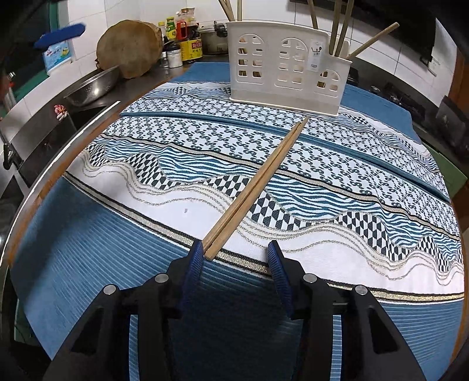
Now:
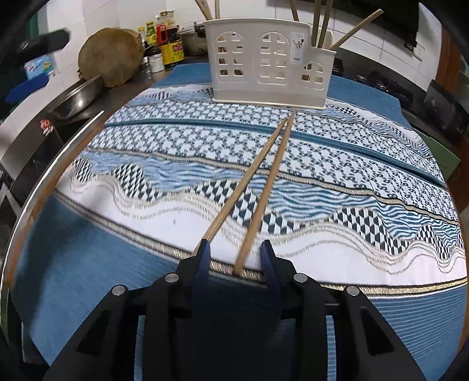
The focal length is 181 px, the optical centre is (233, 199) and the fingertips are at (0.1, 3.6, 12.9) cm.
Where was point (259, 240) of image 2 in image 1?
[266, 234]
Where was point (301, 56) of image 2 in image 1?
[318, 64]
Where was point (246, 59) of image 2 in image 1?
[265, 62]
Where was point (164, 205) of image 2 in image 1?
[177, 195]
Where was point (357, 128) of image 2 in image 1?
[367, 137]
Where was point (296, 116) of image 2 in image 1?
[310, 121]
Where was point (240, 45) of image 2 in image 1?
[260, 48]
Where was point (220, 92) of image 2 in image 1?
[238, 92]
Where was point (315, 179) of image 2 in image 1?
[323, 182]
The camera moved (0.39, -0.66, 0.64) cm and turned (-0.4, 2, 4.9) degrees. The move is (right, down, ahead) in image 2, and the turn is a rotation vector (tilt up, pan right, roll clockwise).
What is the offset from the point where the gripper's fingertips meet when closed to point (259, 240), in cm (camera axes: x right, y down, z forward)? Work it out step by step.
In image 1: (266, 234)
Lens distortion: small
Without the rotation = (266, 234) rotated by (0.4, -2, -4.9) degrees = (262, 230)
Parallax in y = 230 - 240 = -10 px
Pixels from centre = 230 - 199 = 31 px
Depth = (focal length × move down - pixels from centre × move ahead) / parallax = (181 × (-0.66) - 31 × 0.64) / (-10) = (-119.46 - 19.84) / (-10) = -139.3 / (-10) = 13.9 cm
Right of the camera = (x - centre x) × depth / focal length = (259 - 233) × 13.9 / 181 = 2.0 cm
Down from the camera = (y - centre y) × depth / focal length = (240 - 199) × 13.9 / 181 = 3.1 cm
Offset = (right, down, depth) - fingertips = (2.0, 3.1, 13.9) - (0.1, 3.6, 12.9) = (1.9, -0.5, 1.0) cm
Would closing now pinch that exact spot? maybe
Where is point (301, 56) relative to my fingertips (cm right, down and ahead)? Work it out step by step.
In image 1: (318, 64)
Lens distortion: too large to triangulate
Estimated depth ≈ 18.0 cm
Right of the camera ≈ 9.5 cm
Down from the camera ≈ -20.0 cm
Offset = (right, down, depth) - fingertips = (9.5, -20.0, 18.0) - (0.1, 3.6, 12.9) = (9.4, -23.6, 5.1) cm
Would closing now pinch that exact spot? no
